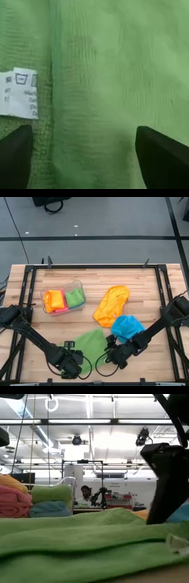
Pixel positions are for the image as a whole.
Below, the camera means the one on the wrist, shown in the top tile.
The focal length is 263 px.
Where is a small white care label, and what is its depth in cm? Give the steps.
Pixel: (16, 94)
Edge pixels: (13, 117), (18, 66)
Span in pixels = sqrt((18 - 13)^2 + (117 - 66)^2) = 51 px
Physical span ≈ 2.2 cm
Distance = focal length * physical span / span in pixels = 263 * 2.2 / 51 = 11.3 cm
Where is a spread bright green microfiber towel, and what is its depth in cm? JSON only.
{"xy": [161, 58], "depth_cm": 13.1}
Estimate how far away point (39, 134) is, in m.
0.109
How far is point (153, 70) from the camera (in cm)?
12.8
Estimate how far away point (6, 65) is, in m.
0.112
